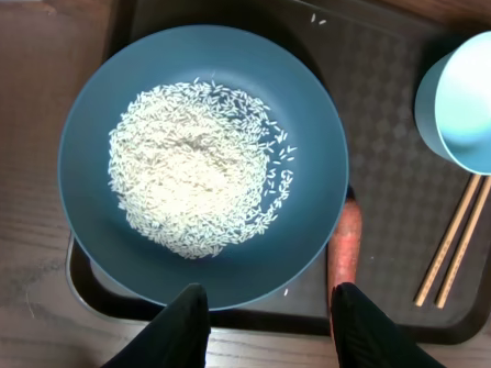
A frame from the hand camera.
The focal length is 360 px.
**Question:** If this photo were printed on thin paper and viewed from the back against a light, which side would the black tray at (369, 52) be on, left or right?
A. right
B. left
**Answer:** B. left

**Question:** Should a rope on the black tray at (369, 52) be pulled leftwards to centre it in the frame?
A. yes
B. no
**Answer:** A. yes

